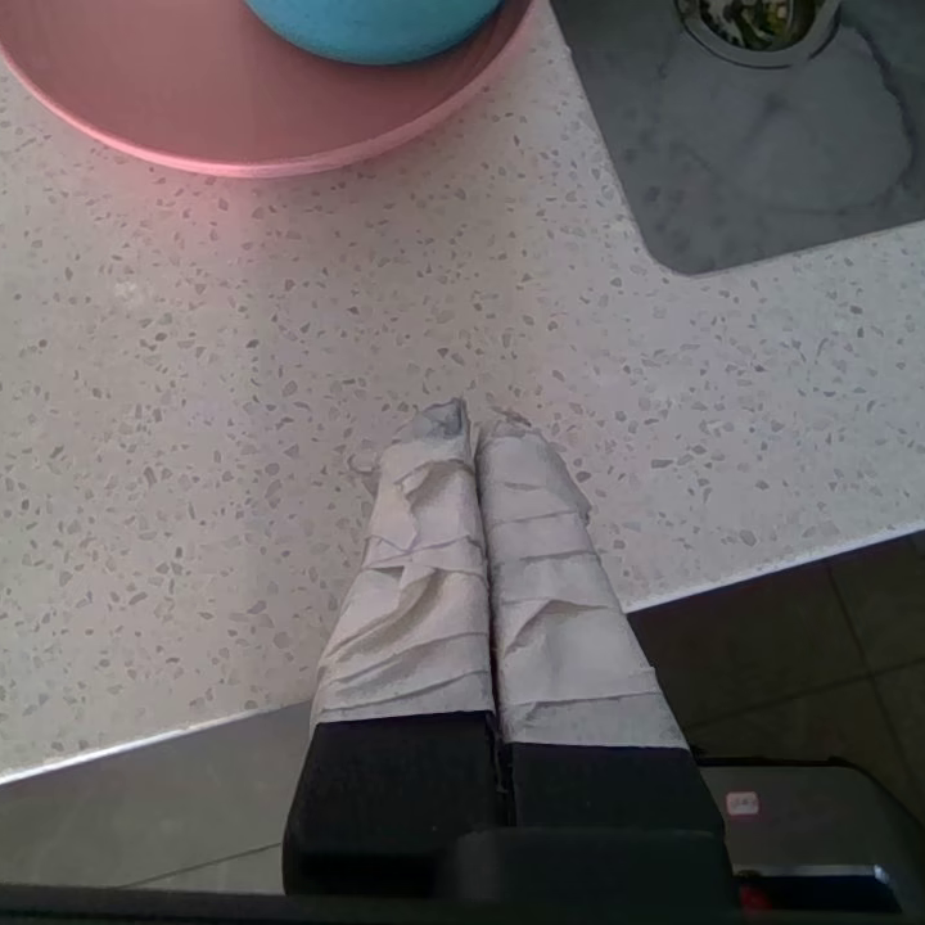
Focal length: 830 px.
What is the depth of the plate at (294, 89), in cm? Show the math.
Physical span ≈ 14.8 cm
Edges: (26, 89), (482, 89)
Apparent span = 482 − 26 = 456 px
Depth = focal length × physical span ÷ apparent span = 830 × 14.8 ÷ 456 = 26.9 cm
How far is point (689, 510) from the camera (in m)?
0.26
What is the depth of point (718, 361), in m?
0.27
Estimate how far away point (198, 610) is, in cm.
25.3
